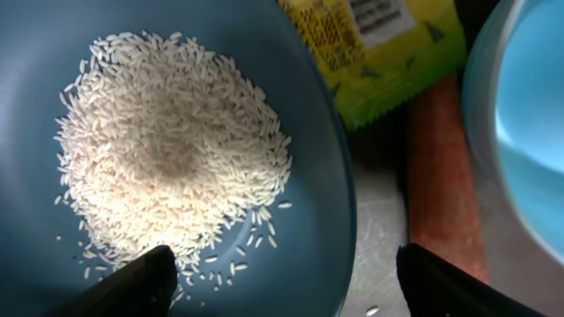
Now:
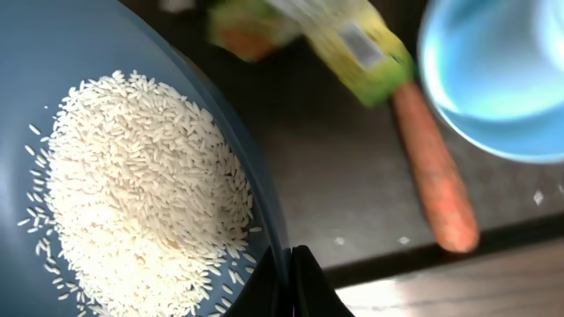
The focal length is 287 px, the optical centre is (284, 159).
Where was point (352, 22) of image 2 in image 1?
out of view
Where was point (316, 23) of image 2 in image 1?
out of view
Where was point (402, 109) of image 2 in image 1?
[419, 130]
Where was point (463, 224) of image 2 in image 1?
out of view
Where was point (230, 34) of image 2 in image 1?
out of view
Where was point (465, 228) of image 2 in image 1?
out of view
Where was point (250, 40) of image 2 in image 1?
out of view
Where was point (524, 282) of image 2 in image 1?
out of view
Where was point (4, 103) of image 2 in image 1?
out of view
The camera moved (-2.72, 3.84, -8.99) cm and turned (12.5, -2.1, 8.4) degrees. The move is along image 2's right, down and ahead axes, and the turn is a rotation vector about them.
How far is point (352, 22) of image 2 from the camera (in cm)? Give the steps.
Match in image 1: out of view, so can't triangulate
Depth ≈ 18.4 cm
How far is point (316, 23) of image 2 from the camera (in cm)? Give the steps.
Match in image 1: out of view, so can't triangulate
Depth ≈ 18.1 cm
